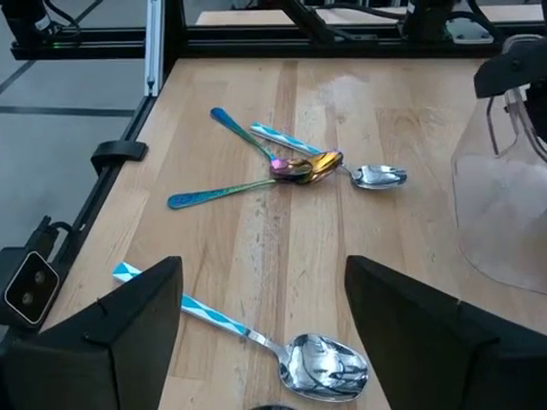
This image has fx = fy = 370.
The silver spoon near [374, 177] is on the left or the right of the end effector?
right
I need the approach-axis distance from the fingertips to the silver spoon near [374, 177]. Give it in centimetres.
approx. 23.8 centimetres
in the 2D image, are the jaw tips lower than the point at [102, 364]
no
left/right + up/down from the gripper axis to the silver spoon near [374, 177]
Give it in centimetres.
12.7 centimetres to the right; 3.9 centimetres down
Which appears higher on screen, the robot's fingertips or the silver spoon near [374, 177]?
the silver spoon near [374, 177]
